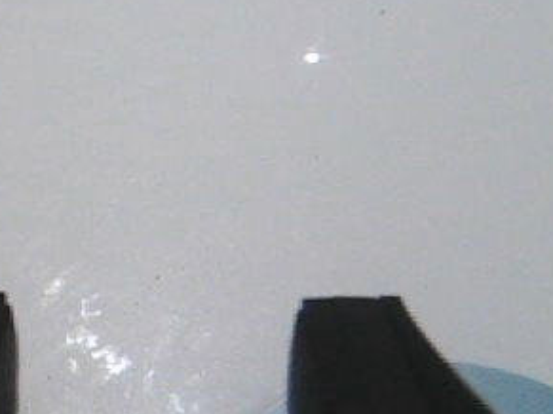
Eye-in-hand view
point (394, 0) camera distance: 60.6 cm
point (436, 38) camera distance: 57.6 cm
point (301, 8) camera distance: 60.1 cm
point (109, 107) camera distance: 53.2 cm
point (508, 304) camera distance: 43.3 cm
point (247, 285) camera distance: 43.8 cm
